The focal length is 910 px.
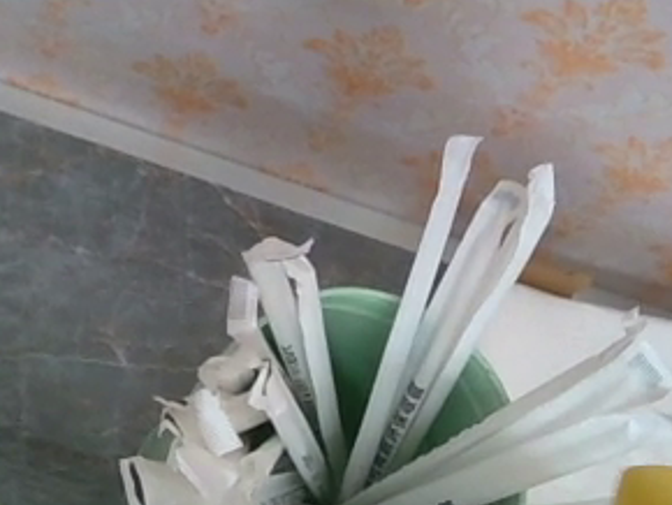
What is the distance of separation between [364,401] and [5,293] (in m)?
0.184

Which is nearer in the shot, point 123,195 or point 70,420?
point 70,420

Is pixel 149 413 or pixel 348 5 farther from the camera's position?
pixel 149 413

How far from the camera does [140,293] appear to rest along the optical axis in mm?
434

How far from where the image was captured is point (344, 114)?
1.449 feet

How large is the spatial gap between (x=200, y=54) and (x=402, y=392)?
193mm

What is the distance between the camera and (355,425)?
13.26 inches

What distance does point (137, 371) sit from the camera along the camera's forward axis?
1.377ft

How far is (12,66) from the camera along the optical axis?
450 millimetres

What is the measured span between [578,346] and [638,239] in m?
0.079

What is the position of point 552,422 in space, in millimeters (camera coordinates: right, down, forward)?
(62, 48, 275)

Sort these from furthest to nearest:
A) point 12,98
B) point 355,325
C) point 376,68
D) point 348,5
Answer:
1. point 12,98
2. point 376,68
3. point 348,5
4. point 355,325

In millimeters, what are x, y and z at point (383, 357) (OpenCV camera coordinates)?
(15, 35, 316)

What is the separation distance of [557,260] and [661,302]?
72 millimetres

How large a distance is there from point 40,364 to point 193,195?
0.115 meters

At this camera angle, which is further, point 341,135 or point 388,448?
point 341,135

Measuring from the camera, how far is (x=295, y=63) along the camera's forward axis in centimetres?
41.3

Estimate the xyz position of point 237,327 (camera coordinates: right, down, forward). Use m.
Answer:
(-0.024, 0.018, 0.223)

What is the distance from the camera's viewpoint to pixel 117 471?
1.316 feet

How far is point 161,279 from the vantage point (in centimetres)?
43.9

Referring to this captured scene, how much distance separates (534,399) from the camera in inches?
11.07

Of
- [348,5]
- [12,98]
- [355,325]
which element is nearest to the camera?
[355,325]

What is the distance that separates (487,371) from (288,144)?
0.683ft
